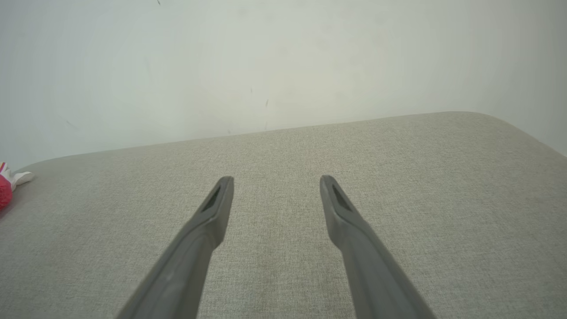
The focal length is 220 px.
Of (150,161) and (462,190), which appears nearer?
(462,190)

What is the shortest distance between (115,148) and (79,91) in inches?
6.99

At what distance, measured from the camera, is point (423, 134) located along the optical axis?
1.063 ft

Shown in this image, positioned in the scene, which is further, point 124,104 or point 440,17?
point 124,104

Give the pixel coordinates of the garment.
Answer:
[5,186]

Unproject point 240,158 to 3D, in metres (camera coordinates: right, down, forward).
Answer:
(-0.063, 0.000, 0.326)

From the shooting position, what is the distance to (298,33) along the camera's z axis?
17.88 inches

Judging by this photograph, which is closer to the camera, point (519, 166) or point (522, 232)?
point (522, 232)

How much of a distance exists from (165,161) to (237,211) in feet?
0.631

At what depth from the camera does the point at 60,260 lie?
212 millimetres

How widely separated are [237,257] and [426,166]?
0.239 meters

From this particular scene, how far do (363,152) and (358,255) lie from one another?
9.79 inches

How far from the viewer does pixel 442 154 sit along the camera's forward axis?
278 millimetres

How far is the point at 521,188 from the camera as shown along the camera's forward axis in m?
0.221

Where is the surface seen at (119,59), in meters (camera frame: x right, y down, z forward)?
(-0.381, -0.232, 0.494)

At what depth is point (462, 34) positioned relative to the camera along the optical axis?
442 millimetres

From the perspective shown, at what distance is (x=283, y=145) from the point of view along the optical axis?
34.5 cm

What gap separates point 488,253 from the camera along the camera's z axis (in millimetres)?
171
